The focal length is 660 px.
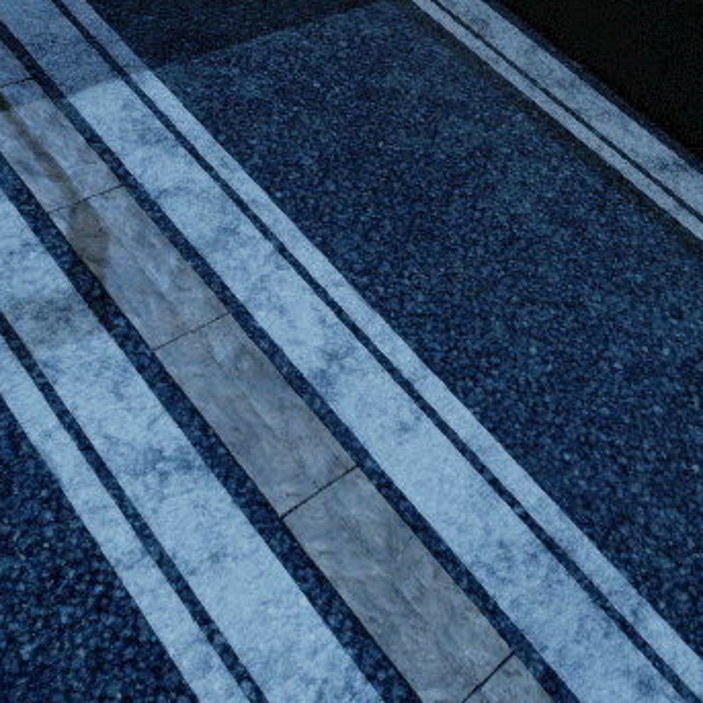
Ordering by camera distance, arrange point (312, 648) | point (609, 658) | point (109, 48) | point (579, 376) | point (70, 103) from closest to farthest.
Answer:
point (312, 648) < point (609, 658) < point (579, 376) < point (70, 103) < point (109, 48)

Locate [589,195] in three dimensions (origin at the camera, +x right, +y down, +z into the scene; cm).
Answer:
(187, -121, 560)

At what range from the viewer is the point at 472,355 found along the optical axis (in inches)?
172

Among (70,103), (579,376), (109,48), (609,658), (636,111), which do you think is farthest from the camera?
(636,111)

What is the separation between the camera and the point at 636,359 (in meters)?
4.69

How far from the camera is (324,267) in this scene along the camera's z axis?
4.50m

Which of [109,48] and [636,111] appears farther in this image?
[636,111]

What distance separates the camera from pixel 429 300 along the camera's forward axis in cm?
455

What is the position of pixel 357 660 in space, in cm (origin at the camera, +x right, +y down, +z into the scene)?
(2, 153, 311)

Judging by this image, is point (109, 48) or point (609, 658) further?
point (109, 48)

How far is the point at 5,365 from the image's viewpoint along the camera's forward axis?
3.51 m

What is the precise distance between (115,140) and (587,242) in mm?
3575

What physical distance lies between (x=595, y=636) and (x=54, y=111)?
4.85m

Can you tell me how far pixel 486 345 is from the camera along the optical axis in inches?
175

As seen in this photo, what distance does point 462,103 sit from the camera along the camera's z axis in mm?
5917

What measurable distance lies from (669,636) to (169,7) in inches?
233

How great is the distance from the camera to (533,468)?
157 inches

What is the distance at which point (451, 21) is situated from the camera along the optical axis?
663 centimetres

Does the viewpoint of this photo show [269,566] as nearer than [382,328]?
Yes

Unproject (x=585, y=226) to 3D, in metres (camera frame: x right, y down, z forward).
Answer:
(1.77, -0.93, 5.37)

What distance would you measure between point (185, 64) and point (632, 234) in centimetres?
376

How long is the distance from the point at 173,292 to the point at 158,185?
0.98 meters

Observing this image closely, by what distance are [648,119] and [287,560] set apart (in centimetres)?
532
